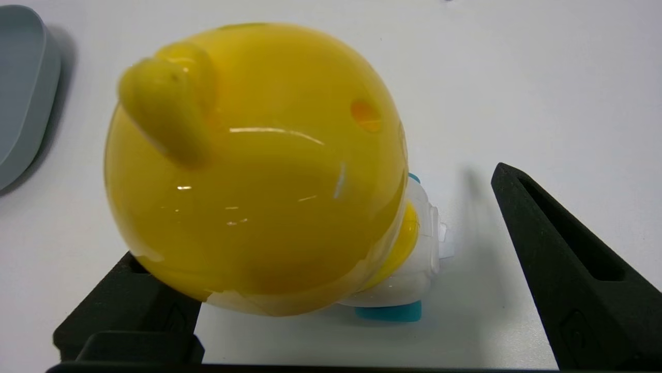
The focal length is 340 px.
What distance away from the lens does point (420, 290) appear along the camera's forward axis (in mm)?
114

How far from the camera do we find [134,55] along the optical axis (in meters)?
0.218

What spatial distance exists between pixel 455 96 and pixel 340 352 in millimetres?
132

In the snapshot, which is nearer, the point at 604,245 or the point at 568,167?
the point at 604,245

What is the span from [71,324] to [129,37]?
0.737 feet

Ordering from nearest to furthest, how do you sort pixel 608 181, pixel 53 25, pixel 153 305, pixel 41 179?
pixel 153 305, pixel 608 181, pixel 41 179, pixel 53 25

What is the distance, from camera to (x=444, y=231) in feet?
0.451

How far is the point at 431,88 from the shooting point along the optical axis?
17.2 centimetres

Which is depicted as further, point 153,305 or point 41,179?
point 41,179

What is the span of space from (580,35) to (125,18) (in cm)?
28.0

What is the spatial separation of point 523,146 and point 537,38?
6.2cm

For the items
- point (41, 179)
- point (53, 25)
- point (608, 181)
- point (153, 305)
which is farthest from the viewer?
point (53, 25)

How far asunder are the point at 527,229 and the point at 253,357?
0.395 ft

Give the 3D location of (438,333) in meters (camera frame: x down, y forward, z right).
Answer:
(0.059, 0.135, 0.043)

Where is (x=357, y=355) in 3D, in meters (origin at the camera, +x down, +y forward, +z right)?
(0.069, 0.138, 0.010)

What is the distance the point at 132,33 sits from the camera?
22.6 cm

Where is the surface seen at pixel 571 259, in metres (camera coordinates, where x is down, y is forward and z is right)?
(0.016, 0.075, 0.054)

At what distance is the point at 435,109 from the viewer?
168 mm

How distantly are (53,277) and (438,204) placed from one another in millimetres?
201

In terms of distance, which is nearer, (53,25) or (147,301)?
(147,301)

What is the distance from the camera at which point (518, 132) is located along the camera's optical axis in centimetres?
15.7

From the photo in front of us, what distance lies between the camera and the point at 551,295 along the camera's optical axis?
0.271ft

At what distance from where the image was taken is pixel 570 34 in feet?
0.552
